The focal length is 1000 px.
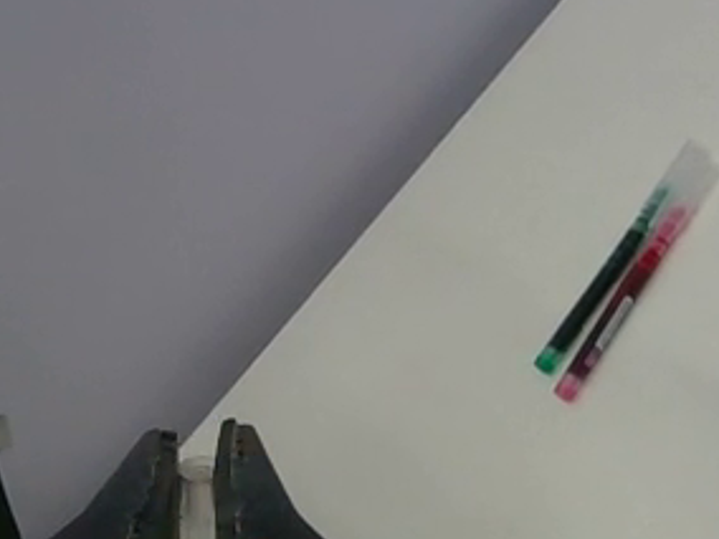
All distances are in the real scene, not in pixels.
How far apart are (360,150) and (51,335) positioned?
0.26 m

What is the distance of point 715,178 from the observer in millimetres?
515

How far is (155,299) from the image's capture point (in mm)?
700

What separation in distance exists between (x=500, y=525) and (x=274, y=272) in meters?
0.32

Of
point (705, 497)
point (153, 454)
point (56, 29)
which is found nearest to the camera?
point (153, 454)

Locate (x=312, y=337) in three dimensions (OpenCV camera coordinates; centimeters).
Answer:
(-3.3, 4.6, 67.0)

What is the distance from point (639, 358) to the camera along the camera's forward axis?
1.563 feet

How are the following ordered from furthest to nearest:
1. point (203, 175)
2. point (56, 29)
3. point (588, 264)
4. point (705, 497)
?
point (203, 175) > point (56, 29) > point (588, 264) > point (705, 497)

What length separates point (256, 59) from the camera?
677 mm

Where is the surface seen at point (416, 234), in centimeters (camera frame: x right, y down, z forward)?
(3.5, -2.2, 66.4)

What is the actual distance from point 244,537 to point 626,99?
21.54 inches

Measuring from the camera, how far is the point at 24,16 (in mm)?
608

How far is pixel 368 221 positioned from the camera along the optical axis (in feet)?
2.45

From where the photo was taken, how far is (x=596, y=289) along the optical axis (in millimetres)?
518

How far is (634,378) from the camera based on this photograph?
18.49 inches

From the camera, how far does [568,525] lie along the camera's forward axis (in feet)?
1.45

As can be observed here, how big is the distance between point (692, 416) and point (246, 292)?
14.46 inches

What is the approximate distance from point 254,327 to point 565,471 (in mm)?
327

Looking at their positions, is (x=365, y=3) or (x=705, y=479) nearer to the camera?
(x=705, y=479)

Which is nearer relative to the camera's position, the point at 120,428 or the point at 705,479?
the point at 705,479

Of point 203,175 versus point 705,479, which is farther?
point 203,175

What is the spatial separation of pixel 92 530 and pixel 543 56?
636 mm

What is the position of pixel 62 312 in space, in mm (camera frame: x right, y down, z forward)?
(-207, 30, 676)
